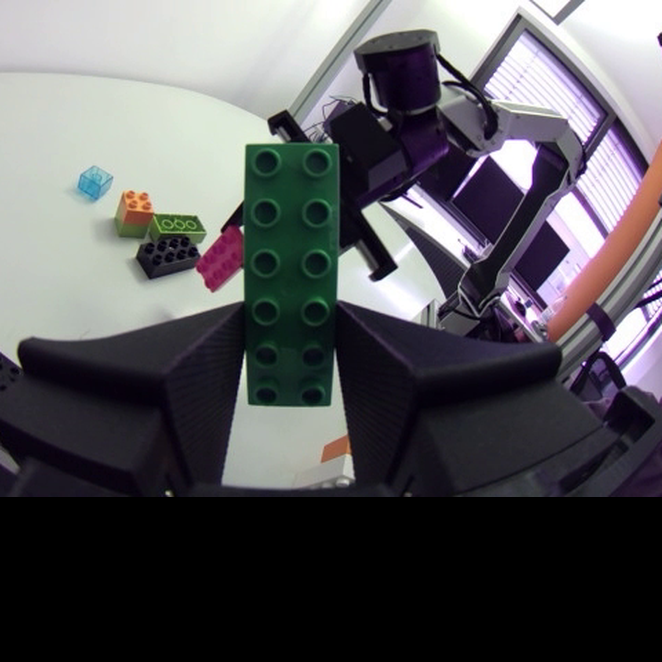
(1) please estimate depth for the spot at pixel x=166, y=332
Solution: About 6.4 cm.
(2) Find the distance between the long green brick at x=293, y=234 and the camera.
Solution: About 10.3 cm.
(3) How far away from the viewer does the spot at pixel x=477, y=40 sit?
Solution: About 179.6 cm.
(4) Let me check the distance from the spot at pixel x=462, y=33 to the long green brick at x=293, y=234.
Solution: About 253.1 cm.
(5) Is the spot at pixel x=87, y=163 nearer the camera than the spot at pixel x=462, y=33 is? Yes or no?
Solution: Yes.
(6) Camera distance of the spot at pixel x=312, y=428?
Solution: About 26.6 cm.
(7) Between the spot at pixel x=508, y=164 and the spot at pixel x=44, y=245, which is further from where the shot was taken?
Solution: The spot at pixel x=508, y=164.
